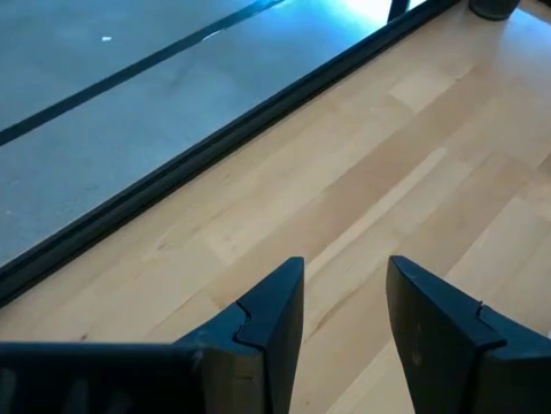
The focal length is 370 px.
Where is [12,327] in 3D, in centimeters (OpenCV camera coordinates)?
(-21.1, 9.7, 31.8)

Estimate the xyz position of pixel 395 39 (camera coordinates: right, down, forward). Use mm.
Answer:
(164, -228, 493)

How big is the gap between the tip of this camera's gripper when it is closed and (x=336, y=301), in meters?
0.221

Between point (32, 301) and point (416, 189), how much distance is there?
1.194 ft

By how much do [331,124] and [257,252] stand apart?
0.175 metres

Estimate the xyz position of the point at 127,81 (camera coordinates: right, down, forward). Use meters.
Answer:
(-0.658, -0.566, 1.743)

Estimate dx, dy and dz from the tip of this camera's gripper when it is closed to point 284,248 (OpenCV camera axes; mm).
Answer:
(-12, 19, 237)

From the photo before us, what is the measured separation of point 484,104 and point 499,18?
7.44 inches

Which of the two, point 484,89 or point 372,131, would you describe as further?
point 484,89

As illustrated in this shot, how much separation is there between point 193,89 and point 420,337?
1749 millimetres

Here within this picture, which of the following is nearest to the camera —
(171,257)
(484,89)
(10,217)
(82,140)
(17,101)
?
(171,257)

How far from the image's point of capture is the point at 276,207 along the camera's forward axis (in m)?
0.368

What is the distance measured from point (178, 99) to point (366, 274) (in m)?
1.532

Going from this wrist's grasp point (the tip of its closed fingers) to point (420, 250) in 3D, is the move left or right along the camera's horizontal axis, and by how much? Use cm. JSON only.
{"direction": "right", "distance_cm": 11.6}

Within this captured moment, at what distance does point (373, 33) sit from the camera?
1.584ft

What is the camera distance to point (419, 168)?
38.7 centimetres

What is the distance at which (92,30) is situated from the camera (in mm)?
1967

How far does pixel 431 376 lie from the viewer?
0.072m

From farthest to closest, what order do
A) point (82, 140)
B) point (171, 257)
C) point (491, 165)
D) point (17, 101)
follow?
1. point (17, 101)
2. point (82, 140)
3. point (491, 165)
4. point (171, 257)

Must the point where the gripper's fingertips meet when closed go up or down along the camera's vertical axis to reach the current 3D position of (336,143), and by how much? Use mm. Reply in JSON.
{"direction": "up", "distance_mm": 90}

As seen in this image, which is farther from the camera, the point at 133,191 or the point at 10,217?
the point at 10,217

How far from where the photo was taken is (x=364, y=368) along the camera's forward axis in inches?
11.37

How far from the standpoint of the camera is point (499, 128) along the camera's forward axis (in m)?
0.414

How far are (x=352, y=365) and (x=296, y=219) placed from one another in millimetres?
140

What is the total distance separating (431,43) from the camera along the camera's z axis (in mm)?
494

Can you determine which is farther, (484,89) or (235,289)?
(484,89)

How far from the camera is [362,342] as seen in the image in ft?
0.981
